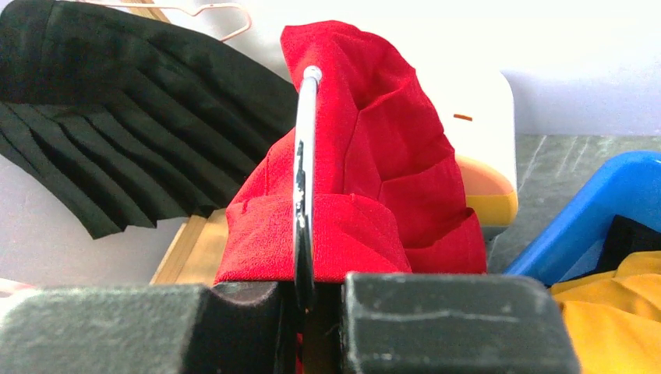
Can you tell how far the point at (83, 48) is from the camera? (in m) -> Somewhere near 0.377 metres.
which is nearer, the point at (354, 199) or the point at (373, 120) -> The point at (354, 199), I think.
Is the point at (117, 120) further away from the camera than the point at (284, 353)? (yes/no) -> Yes.
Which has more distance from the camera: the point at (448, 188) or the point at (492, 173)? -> The more distant is the point at (492, 173).
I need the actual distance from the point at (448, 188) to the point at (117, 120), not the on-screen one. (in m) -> 0.475 metres or so.
